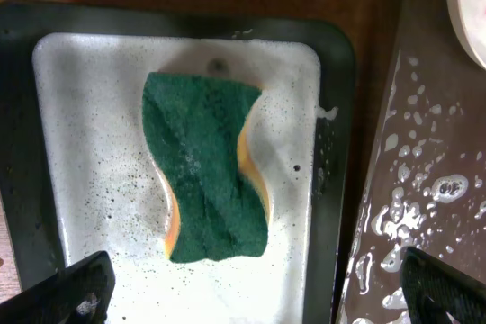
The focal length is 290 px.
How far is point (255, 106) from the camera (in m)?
0.198
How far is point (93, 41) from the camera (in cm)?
17.1
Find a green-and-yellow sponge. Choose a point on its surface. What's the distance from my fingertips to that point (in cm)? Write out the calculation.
Where the fingertips would meet: at (256, 266), depth ≈ 9.5 cm
Green-and-yellow sponge: at (210, 166), depth ≈ 17.4 cm
Ahead = object depth − fingertip depth = 17.4 − 9.5 = 7.9 cm
Right of the fingertips ≈ -2.8 cm
Down from the fingertips ≈ -3.1 cm
Straight-line distance = √(ahead² + right² + down²) = √(7.9² + (-2.8)² + (-3.1)²) = 8.9 cm
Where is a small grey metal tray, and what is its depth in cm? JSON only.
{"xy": [15, 54], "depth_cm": 16.6}
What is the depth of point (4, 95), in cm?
16.9
